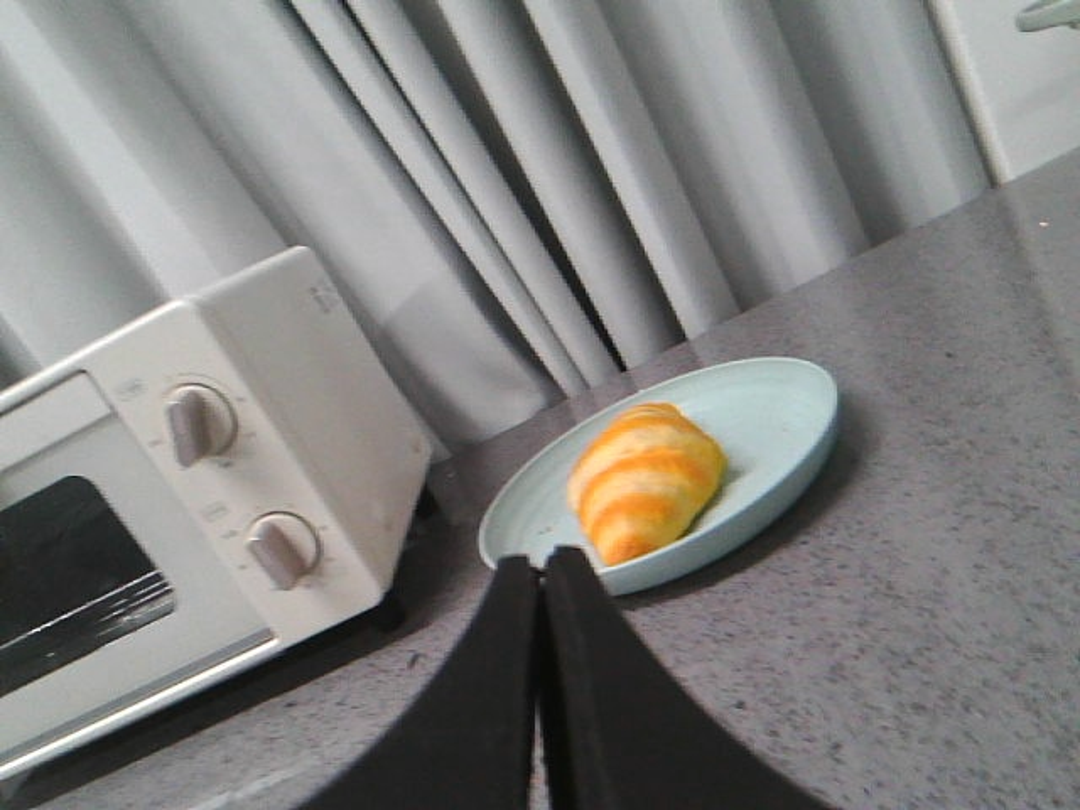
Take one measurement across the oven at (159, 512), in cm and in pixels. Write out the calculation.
Real size ≈ 17.8 cm
Endpoints: (74, 353), (243, 669)
Size in the image = √((243 - 74)² + (669 - 353)²) = 358 px
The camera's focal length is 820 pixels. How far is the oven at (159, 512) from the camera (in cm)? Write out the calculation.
Depth = focal length · real size / size in the image = 820 · 17.8 / 358 = 40.8 cm
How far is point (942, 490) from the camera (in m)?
0.330
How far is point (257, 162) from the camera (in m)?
0.665
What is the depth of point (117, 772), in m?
0.463
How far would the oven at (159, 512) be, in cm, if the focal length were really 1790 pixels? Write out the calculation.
Depth = focal length · real size / size in the image = 1790 · 17.8 / 358 = 89.0 cm
